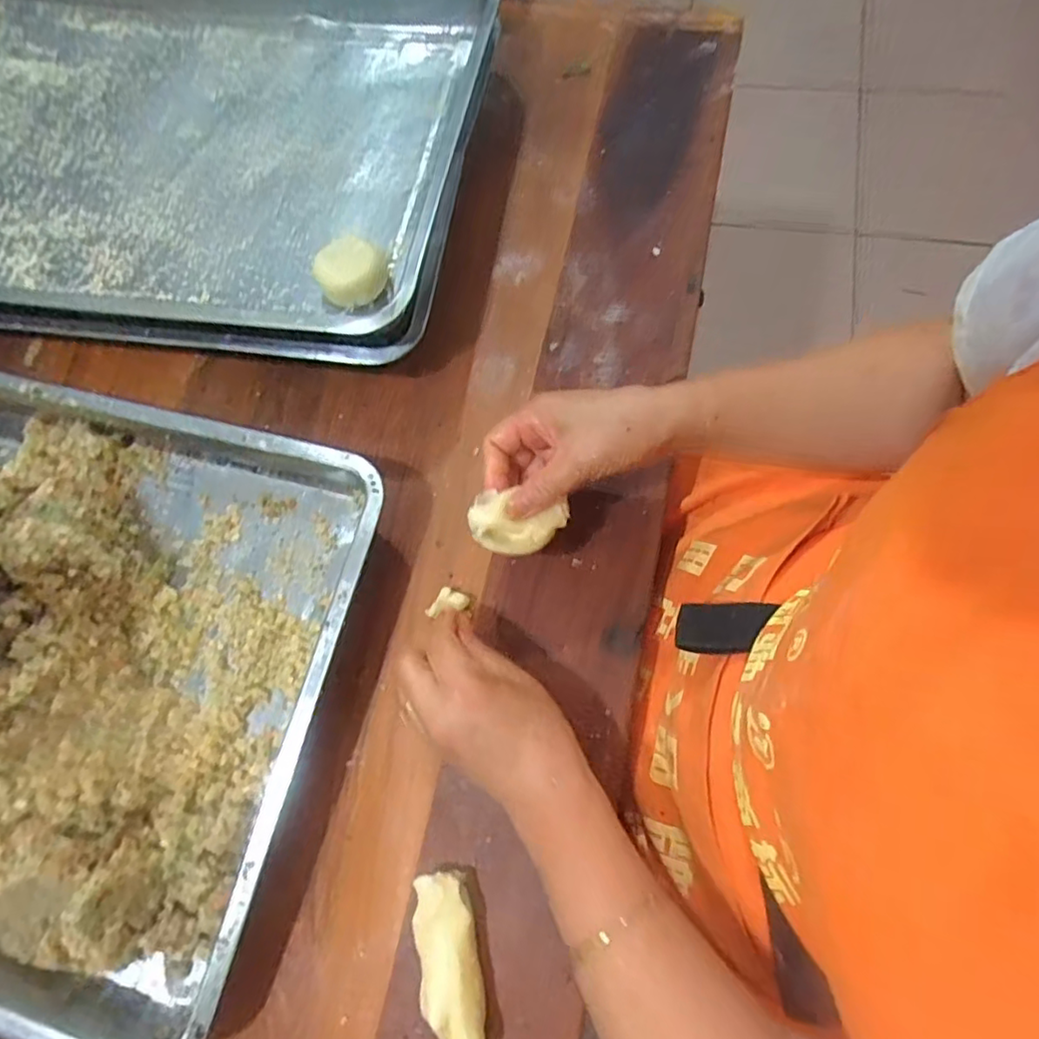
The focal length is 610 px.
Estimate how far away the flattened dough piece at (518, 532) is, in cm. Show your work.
Edge pixels: (467, 515), (565, 526)
Actual span: about 6.6 cm
Span in the image = sqrt((565 - 467)^2 + (526 - 515)^2) = 99 px
Depth = focal length * actual span / span in the image = 610 * 6.6 / 99 = 40.7 cm
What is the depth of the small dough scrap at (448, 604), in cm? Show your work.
Edge pixels: (425, 611), (471, 600)
Actual span: about 3.5 cm
Span in the image = sqrt((471 - 425)^2 + (611 - 600)^2) = 47 px
Depth = focal length * actual span / span in the image = 610 * 3.5 / 47 = 45.4 cm
